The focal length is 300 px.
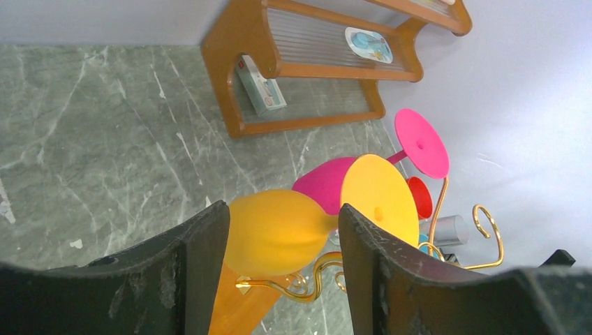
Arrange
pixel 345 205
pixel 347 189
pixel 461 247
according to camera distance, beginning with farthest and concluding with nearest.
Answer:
pixel 461 247 → pixel 347 189 → pixel 345 205

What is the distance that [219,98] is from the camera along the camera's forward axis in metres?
0.542

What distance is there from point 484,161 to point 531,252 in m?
0.259

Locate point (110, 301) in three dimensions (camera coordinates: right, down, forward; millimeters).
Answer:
(-33, 24, 54)

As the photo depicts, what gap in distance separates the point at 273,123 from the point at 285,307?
33.3 centimetres

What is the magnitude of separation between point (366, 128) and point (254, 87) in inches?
15.13

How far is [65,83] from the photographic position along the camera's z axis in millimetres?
405

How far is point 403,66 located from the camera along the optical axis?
0.719 m

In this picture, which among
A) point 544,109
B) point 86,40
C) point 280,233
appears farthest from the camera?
point 544,109

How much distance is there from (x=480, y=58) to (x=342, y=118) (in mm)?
357

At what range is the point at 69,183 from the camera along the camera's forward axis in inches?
14.71

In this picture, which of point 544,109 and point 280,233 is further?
point 544,109

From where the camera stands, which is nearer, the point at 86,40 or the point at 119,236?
the point at 119,236

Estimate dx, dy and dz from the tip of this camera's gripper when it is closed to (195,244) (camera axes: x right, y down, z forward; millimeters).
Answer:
(-26, 7, -51)

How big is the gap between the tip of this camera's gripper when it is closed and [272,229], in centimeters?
9.2

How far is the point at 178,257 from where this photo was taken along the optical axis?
0.277 ft

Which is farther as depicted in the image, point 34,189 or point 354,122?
point 354,122

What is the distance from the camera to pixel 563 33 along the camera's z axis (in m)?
0.607

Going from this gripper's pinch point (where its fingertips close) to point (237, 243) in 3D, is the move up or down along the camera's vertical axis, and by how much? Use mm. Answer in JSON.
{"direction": "down", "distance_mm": 47}

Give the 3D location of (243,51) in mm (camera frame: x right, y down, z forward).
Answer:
(-80, -184, 469)

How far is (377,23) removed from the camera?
687 millimetres

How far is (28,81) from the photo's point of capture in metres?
0.379

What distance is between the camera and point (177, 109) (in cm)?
49.4

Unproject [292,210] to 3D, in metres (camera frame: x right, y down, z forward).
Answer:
(-0.002, 0.032, 0.239)

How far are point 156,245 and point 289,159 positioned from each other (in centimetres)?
52.8

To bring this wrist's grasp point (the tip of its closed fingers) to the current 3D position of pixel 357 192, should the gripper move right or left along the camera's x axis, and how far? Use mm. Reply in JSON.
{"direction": "right", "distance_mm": 42}

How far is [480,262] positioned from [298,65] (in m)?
0.784
